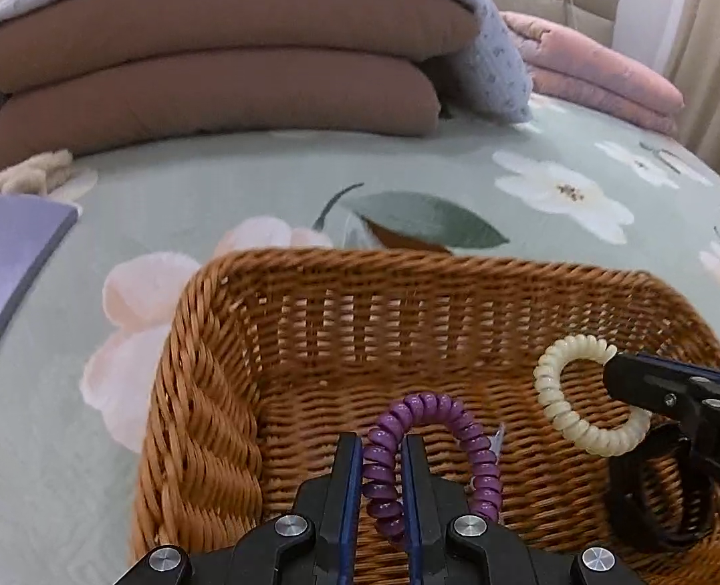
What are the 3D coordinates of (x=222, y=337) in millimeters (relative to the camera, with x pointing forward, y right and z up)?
(160, -56, -17)

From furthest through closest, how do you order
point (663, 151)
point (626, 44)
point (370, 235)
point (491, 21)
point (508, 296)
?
1. point (626, 44)
2. point (663, 151)
3. point (491, 21)
4. point (370, 235)
5. point (508, 296)

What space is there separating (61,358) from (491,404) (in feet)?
0.802

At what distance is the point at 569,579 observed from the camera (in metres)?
0.057

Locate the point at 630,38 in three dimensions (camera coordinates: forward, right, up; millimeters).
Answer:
(1420, 1279, 1308)

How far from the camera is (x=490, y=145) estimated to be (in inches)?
20.22

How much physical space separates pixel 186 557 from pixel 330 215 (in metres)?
0.288

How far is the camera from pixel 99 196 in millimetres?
333

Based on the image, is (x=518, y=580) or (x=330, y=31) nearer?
(x=518, y=580)

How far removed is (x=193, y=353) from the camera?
0.439 ft

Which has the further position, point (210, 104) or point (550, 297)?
point (210, 104)

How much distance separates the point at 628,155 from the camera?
669 millimetres

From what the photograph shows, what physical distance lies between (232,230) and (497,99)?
0.452 meters

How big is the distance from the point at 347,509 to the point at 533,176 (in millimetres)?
469

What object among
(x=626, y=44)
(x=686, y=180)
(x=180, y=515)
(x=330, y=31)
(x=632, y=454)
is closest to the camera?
(x=180, y=515)

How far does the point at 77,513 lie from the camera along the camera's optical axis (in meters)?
0.135

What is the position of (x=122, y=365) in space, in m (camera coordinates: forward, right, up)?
(0.200, -0.133, -0.037)

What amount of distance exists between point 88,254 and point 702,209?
88.0 centimetres

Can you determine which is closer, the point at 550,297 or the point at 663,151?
the point at 550,297

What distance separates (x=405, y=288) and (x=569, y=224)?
274 millimetres

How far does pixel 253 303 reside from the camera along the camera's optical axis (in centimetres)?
17.8

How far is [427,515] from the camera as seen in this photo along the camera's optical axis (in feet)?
0.254

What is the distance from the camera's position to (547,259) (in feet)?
1.049
